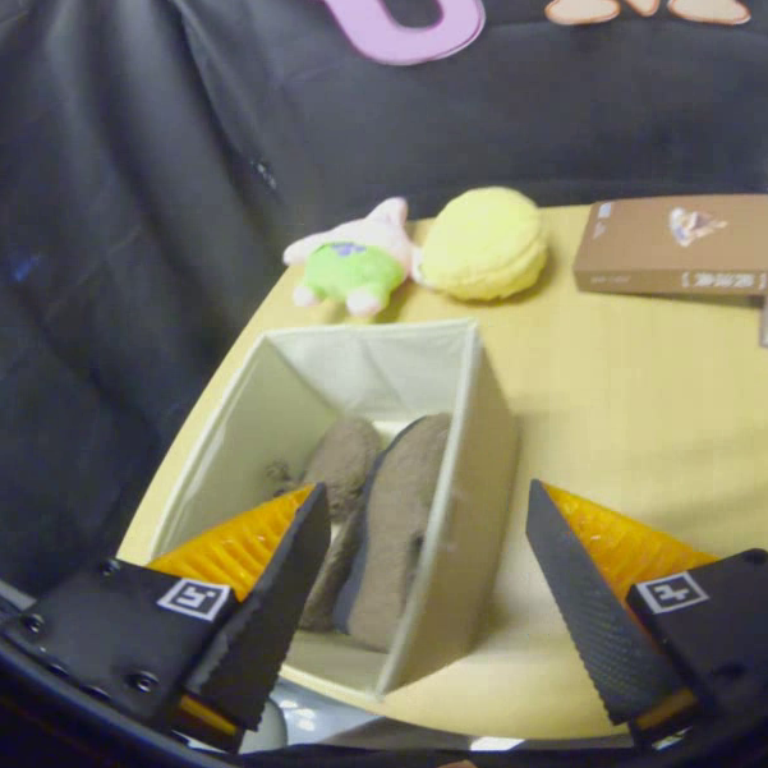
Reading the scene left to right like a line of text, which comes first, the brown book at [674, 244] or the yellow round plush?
The yellow round plush.
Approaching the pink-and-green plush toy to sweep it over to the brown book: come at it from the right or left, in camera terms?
Left.
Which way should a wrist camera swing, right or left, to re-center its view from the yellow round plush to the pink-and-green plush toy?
Left.
